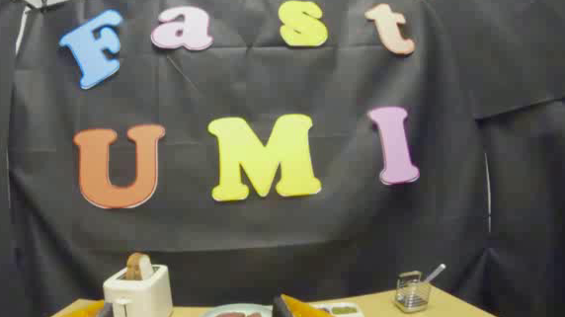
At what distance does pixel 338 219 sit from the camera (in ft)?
3.608

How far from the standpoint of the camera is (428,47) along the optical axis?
1367 mm

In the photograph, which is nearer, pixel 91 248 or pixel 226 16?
pixel 91 248

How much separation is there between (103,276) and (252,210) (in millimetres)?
565

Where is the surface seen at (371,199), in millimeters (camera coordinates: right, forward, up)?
(333, 1146, -163)

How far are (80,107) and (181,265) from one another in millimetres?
773

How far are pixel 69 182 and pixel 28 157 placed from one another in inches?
7.91

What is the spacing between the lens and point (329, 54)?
1.286 metres

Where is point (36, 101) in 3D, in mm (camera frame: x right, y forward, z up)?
(-910, 954, 279)

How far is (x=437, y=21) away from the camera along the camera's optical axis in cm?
141.0

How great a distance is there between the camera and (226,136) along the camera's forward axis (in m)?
1.111

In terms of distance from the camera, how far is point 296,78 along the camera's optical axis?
48.42 inches

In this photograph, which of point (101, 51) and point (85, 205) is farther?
point (101, 51)

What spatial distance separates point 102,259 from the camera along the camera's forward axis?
89.3 centimetres

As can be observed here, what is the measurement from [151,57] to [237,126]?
47.4cm

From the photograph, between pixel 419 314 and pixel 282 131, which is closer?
pixel 419 314

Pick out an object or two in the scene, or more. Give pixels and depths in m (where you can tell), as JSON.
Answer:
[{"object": "white toaster", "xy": [138, 299], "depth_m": 0.604}, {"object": "small clear glass cup", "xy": [411, 293]}]

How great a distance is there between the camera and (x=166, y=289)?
2.436ft
